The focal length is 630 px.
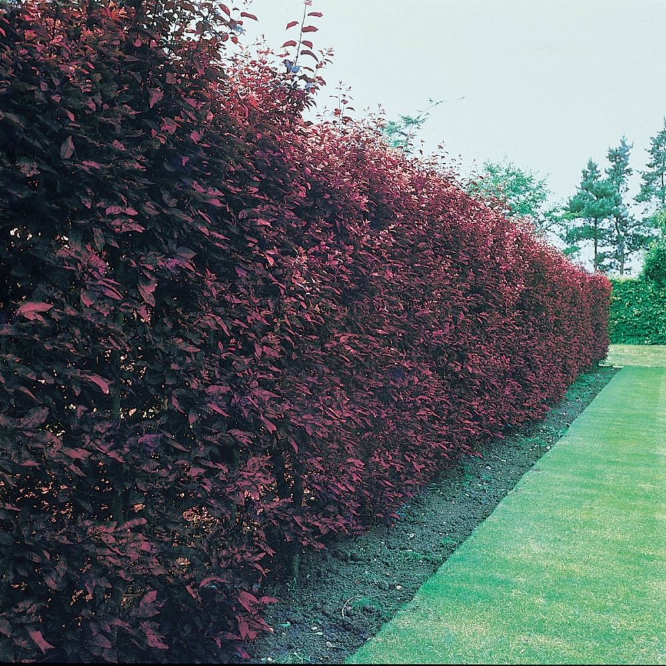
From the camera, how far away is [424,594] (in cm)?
383

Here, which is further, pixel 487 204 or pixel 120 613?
pixel 487 204

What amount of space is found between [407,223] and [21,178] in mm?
3131

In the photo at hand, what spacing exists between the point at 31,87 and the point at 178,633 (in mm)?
2424

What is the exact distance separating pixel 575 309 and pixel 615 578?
31.4 feet

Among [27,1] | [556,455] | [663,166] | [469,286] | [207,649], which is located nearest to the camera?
[27,1]

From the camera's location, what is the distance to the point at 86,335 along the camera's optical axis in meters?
2.46

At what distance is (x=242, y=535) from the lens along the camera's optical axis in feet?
10.6

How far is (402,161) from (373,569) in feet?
10.5

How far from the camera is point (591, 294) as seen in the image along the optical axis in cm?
1536

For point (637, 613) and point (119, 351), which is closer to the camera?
point (119, 351)

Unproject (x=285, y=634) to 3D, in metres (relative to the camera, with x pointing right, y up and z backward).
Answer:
(-0.25, -1.61, -3.33)

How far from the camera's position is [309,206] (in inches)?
148

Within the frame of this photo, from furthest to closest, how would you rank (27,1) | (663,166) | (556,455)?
(663,166), (556,455), (27,1)

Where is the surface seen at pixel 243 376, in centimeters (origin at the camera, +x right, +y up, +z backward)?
(-45, -22, -314)

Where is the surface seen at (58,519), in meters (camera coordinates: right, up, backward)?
(-1.10, -0.75, -2.52)

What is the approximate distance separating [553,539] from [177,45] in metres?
4.29

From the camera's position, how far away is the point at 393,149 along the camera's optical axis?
5.24 meters

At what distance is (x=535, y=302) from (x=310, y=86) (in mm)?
6350

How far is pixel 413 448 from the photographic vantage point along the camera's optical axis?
532cm

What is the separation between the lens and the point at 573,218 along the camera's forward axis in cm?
5444

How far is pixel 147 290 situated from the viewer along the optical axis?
103 inches

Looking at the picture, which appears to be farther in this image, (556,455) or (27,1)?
(556,455)
